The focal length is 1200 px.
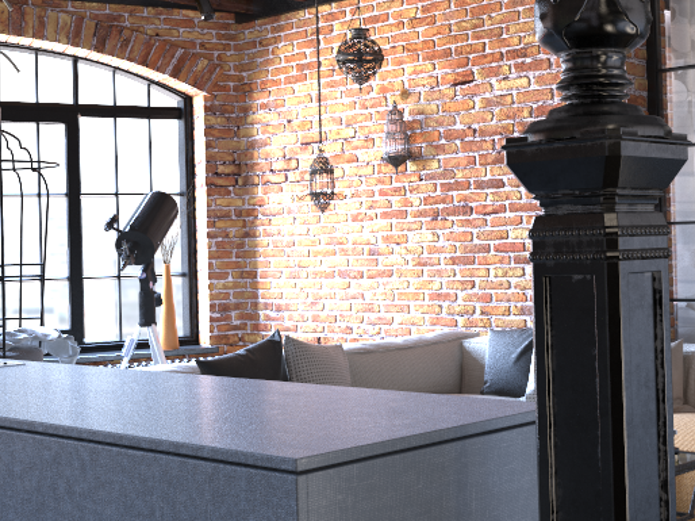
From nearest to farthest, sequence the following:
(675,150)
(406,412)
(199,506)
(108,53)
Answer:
(675,150), (199,506), (406,412), (108,53)

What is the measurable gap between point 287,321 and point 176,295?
3794 centimetres

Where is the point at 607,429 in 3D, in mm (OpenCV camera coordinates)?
(350, 228, 1596)

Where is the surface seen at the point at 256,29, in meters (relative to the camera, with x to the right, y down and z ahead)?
(-0.57, -1.47, 7.66)

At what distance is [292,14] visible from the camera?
24.3ft

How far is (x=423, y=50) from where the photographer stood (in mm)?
6615

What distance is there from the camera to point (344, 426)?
1898 millimetres

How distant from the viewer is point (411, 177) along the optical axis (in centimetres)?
670

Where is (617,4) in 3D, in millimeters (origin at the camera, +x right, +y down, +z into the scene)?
(368, -350, 1606)

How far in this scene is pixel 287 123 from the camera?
7463 millimetres

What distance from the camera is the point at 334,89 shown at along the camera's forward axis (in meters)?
7.15

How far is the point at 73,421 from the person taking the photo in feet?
6.88

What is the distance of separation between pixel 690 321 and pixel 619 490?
4.27 meters

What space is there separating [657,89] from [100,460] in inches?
173

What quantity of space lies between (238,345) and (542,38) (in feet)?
20.5

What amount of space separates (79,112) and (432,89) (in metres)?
2.37

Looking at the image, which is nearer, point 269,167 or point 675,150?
point 675,150

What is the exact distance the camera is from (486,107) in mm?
6301

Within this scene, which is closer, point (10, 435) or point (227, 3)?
point (10, 435)

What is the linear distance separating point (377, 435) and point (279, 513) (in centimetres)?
21

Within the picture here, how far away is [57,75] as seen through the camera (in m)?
44.2

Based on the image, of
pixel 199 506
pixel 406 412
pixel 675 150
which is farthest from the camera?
pixel 406 412
